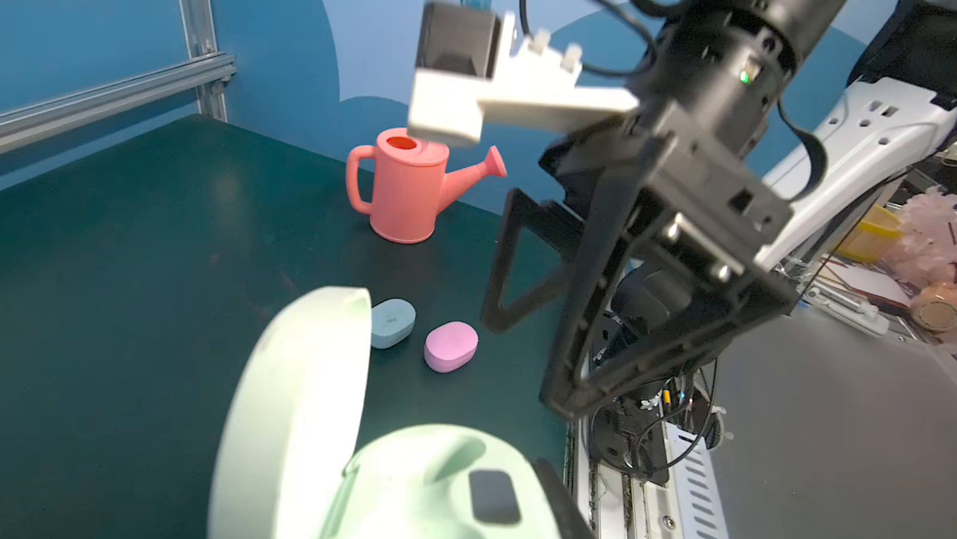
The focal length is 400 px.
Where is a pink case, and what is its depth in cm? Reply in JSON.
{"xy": [450, 346], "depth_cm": 39.9}
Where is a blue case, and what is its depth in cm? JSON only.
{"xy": [392, 322], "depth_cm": 40.3}
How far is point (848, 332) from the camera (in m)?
0.600
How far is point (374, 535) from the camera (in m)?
0.076
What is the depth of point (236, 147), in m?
0.635
